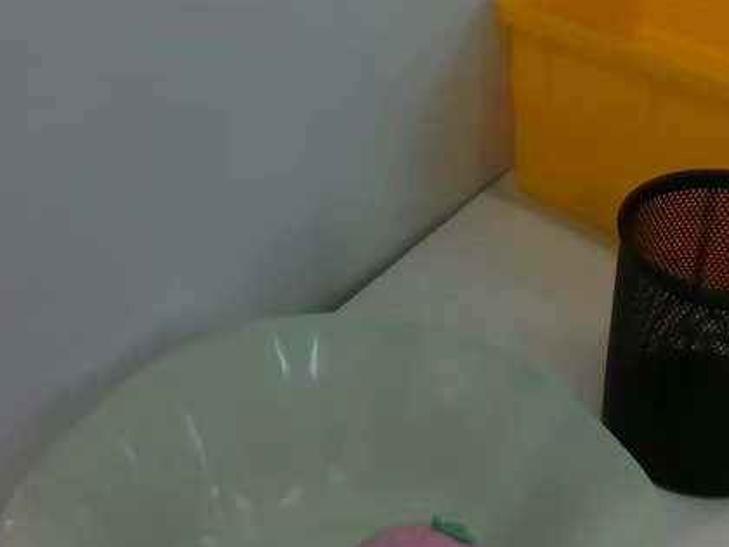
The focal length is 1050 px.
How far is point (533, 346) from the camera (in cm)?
49.5
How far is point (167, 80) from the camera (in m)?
0.381
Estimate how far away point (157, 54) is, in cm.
37.3
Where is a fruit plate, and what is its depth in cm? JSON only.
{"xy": [282, 445], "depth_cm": 42.0}
